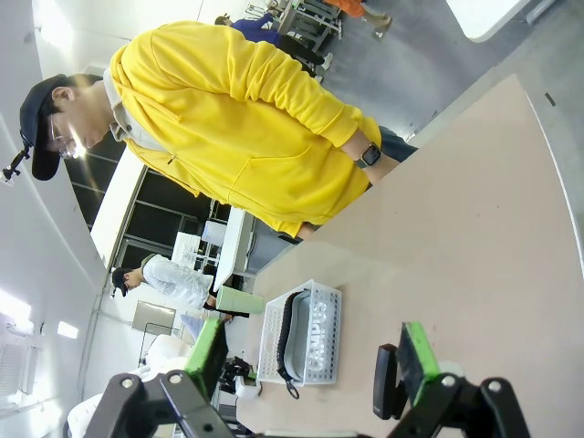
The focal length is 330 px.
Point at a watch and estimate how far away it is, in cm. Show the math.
Pixel: (371, 155)
Opposite edges: (361, 168), (377, 147)
Size in pixels = sqrt((377 - 361)**2 + (168 - 147)**2) = 26 px
Real size ~ 5.9 cm
Depth = focal length * real size / size in pixels = 330 * 5.9 / 26 = 74.9 cm
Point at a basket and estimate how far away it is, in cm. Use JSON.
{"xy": [321, 360], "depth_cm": 59.1}
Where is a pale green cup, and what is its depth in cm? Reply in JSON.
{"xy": [234, 300], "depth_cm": 111.8}
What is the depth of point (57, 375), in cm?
286.5
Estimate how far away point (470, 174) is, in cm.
41.8
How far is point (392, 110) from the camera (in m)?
2.37
